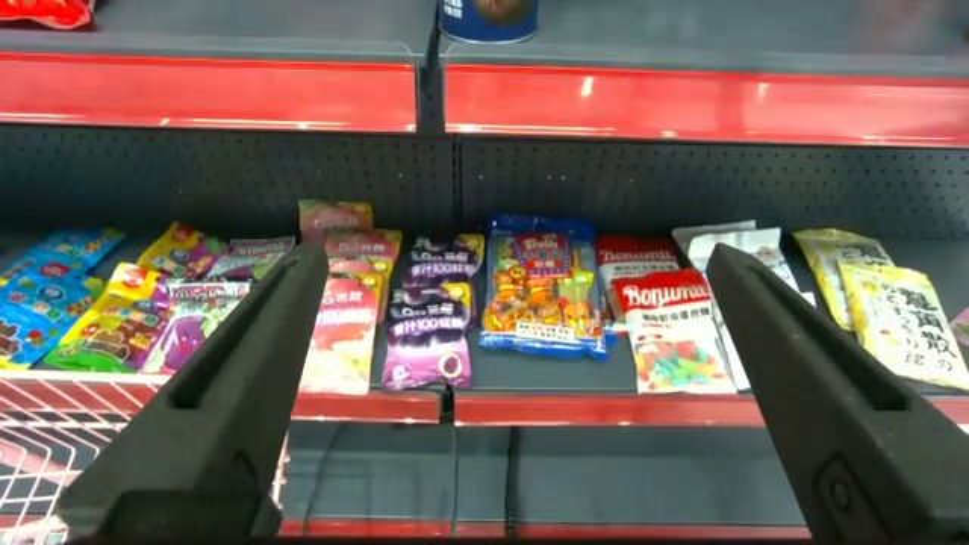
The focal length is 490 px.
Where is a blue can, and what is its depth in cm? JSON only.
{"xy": [482, 21], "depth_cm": 30.3}
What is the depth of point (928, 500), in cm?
6.5
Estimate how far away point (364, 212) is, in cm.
75.6
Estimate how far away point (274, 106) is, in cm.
30.4
